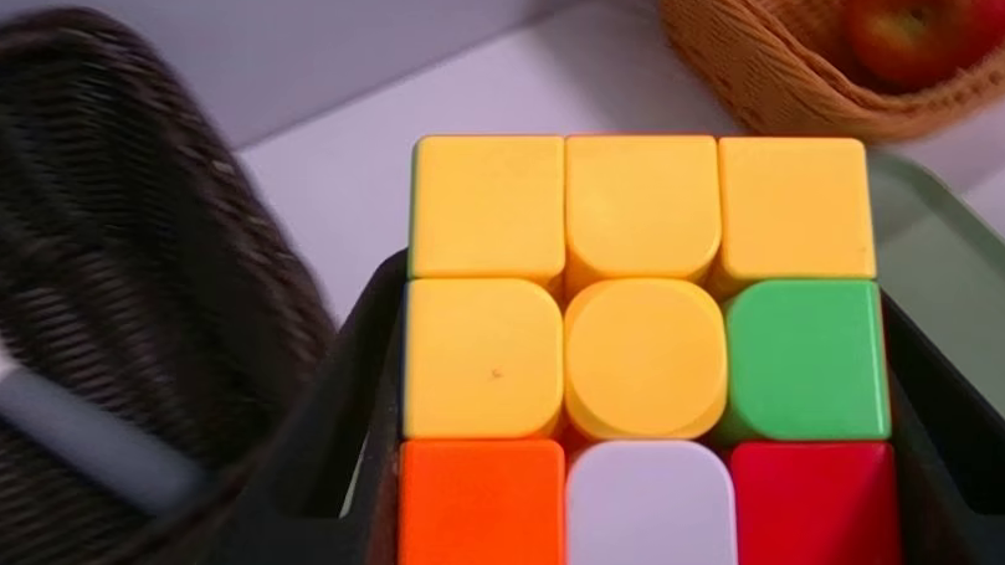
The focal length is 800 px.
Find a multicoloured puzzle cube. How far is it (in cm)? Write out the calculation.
Pixel: (650, 476)
Opposite edges: (405, 375), (885, 375)
Apparent size = 885 - 405 = 480 px
Real size ≈ 5.7 cm
Distance = focal length × real size / apparent size = 800 × 5.7 / 480 = 9.5 cm
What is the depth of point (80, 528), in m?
0.288
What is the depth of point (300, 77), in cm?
37.0
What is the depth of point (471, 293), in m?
0.097
